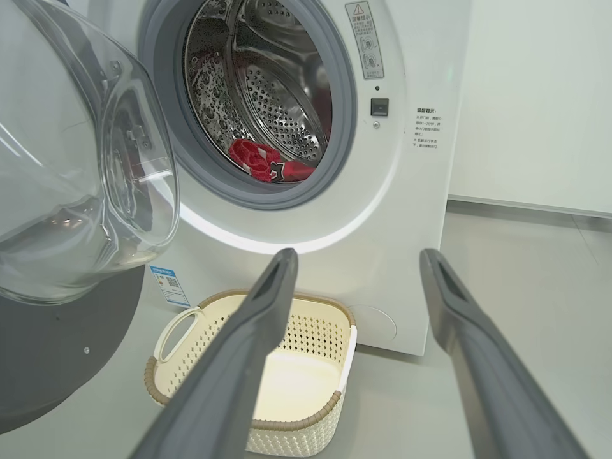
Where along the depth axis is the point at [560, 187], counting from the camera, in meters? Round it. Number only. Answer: 0.80
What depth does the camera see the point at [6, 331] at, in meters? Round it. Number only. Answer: 0.22
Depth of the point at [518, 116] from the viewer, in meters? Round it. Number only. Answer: 0.75
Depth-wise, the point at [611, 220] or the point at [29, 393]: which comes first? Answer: point at [29, 393]
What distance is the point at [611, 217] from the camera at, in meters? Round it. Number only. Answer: 0.78
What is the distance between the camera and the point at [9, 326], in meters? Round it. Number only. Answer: 0.23
